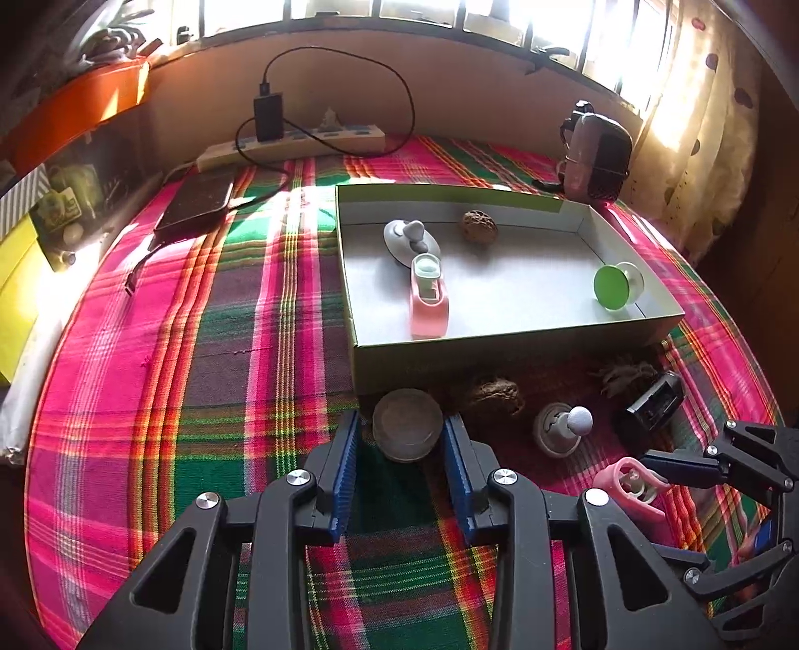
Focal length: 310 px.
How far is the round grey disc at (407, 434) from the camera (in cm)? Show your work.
Real size ≈ 2.9 cm
Opposite edges: (407, 388), (407, 462)
Size in the image = 462 − 388 = 74 px
Distance = focal length × real size / size in the image = 310 × 2.9 / 74 = 12.1 cm
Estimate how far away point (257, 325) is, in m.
0.16
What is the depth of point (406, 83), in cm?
37.2
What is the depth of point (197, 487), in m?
0.10
